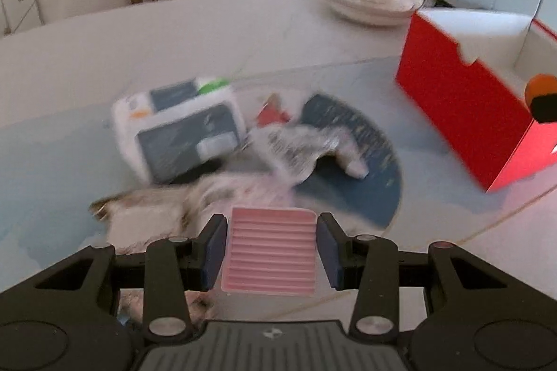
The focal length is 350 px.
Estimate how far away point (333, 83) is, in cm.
44.9
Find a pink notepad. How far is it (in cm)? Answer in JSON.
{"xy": [271, 250], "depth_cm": 14.1}
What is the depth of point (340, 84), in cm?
44.7
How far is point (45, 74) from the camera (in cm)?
44.8
